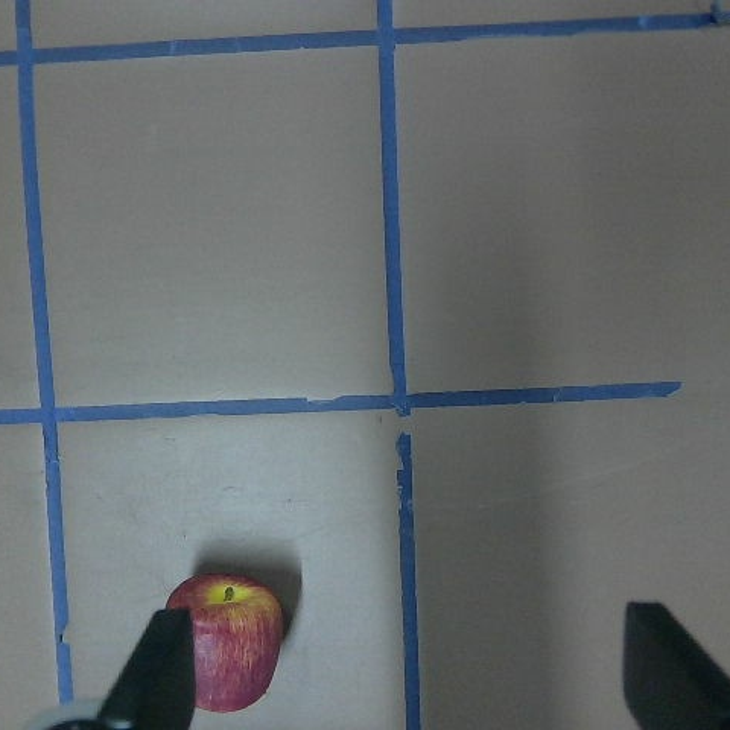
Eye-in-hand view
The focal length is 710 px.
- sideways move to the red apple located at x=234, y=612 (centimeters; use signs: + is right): -8.3
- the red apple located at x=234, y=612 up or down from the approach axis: down
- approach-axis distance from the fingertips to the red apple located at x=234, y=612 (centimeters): 24.8
